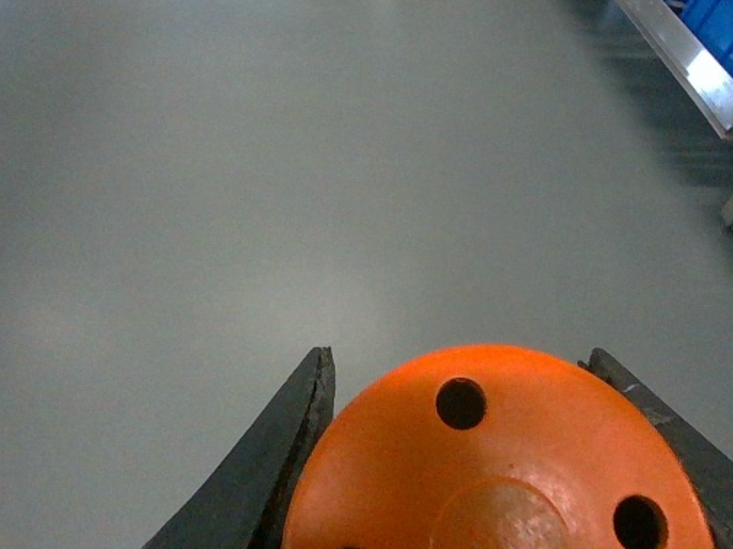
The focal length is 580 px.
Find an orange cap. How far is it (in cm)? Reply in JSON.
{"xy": [491, 459], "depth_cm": 6.4}
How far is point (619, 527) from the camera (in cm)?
6.8
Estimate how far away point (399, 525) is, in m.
0.062
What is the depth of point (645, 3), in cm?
169.5
